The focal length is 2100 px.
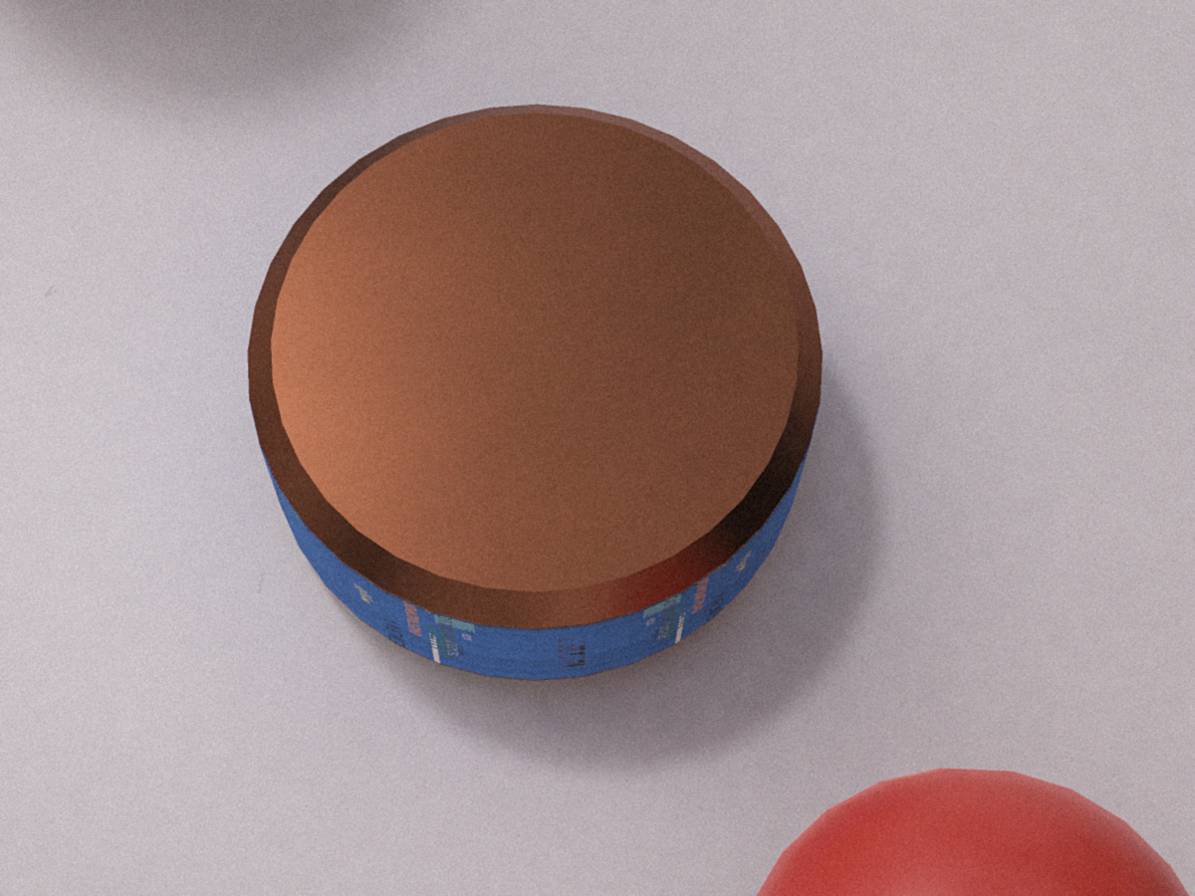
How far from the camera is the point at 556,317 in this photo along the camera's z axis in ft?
1.012

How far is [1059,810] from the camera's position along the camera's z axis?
0.266 m

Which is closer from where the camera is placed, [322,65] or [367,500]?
[367,500]

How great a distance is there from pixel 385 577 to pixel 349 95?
0.105m

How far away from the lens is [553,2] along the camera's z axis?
0.370m

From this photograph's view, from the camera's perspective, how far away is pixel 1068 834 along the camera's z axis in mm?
262

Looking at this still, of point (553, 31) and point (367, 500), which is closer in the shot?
point (367, 500)

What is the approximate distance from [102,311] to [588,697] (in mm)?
103

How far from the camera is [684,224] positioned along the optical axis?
1.032ft

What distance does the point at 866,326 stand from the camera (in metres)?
0.348

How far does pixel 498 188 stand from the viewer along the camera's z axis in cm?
31.6

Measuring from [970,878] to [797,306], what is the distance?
0.093 m

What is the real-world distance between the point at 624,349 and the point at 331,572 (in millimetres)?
55

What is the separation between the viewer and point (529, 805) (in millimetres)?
316

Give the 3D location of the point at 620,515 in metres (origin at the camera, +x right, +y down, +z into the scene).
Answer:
(0.003, 0.009, 0.297)

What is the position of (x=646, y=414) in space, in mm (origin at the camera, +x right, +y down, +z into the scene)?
(7, -5, 303)

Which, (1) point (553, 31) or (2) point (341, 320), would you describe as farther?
(1) point (553, 31)

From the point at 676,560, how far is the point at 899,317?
2.99 inches

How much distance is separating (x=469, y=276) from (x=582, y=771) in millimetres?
77

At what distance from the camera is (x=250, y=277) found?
0.349 metres

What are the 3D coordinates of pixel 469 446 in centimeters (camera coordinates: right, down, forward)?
(-1.8, 0.0, 30.0)
